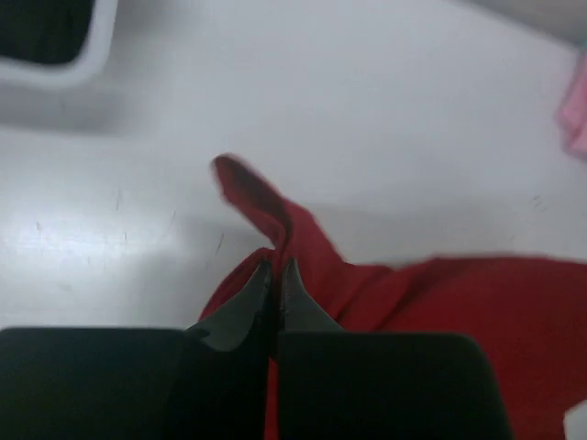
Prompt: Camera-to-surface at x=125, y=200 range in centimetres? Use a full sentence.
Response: The surface at x=125, y=200 has a depth from the camera of 36.0 cm.

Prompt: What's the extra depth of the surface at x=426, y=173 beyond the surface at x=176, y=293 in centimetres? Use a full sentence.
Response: Subtracting the depth of the surface at x=176, y=293 from that of the surface at x=426, y=173 gives 13.7 cm.

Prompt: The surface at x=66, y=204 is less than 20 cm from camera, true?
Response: no

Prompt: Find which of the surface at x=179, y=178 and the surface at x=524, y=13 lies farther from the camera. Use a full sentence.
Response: From the camera's viewpoint, the farther of the surface at x=179, y=178 and the surface at x=524, y=13 is the surface at x=524, y=13.

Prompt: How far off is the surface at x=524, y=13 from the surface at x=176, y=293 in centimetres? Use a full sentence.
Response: The distance of the surface at x=176, y=293 from the surface at x=524, y=13 is about 70.7 cm.

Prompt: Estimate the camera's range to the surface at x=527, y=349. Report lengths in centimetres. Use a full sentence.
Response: The distance between the lens and the surface at x=527, y=349 is 37.0 cm.

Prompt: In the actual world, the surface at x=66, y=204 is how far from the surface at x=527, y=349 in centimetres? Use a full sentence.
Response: The distance from the surface at x=66, y=204 to the surface at x=527, y=349 is 48.5 cm.

